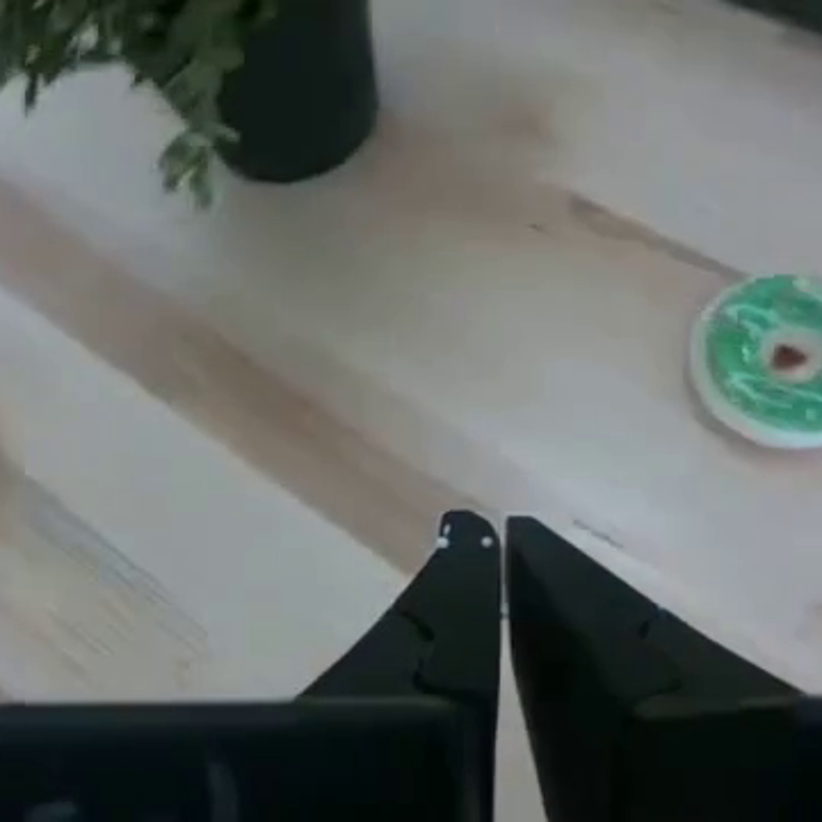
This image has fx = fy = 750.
Quick one: the small green-iced donut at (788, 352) relative to the gripper fingertips, in millimeters, axes x right, y down, z forward?
Answer:
91, -37, 99
